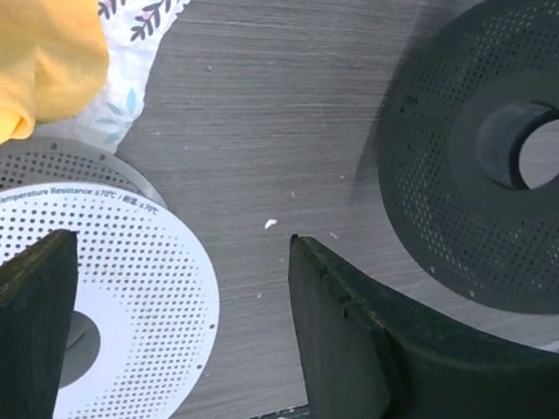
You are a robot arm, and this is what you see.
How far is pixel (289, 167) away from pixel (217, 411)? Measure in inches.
8.7 inches
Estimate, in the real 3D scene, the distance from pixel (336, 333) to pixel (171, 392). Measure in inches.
10.7 inches
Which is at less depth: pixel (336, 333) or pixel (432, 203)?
pixel (336, 333)
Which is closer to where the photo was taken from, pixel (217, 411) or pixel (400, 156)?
pixel (400, 156)
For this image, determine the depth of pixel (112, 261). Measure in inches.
11.1 inches
